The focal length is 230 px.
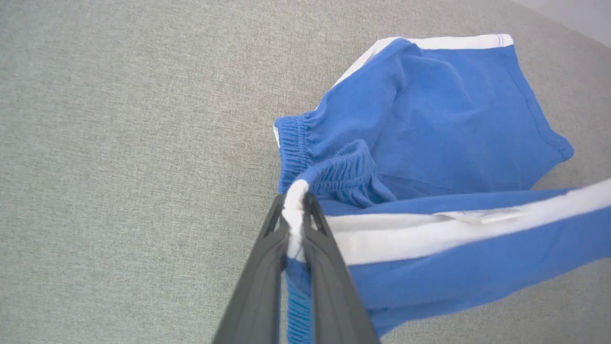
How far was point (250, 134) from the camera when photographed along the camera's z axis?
0.183 m

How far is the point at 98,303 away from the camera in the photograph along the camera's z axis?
0.153 metres

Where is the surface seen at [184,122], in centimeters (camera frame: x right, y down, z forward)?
(-9.0, -3.3, 17.8)

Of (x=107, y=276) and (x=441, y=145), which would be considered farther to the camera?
(x=441, y=145)

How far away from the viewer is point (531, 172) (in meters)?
0.225

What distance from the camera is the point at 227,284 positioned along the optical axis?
0.546 ft

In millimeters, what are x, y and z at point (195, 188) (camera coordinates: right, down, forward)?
(-78, 17, 170)

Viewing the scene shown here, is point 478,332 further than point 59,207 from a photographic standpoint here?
Yes

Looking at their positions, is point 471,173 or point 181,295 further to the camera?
point 471,173

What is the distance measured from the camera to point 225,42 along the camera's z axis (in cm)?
20.0

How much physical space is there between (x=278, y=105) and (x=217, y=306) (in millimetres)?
156

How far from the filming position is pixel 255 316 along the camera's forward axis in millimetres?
54

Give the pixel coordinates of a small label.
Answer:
(477,217)

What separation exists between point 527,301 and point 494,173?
122 millimetres

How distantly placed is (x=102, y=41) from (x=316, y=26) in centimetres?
18.3

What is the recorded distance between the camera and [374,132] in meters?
0.173

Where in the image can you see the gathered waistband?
(343,174)

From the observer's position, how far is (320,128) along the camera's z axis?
16.6 centimetres

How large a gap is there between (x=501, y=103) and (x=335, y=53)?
7.02 inches
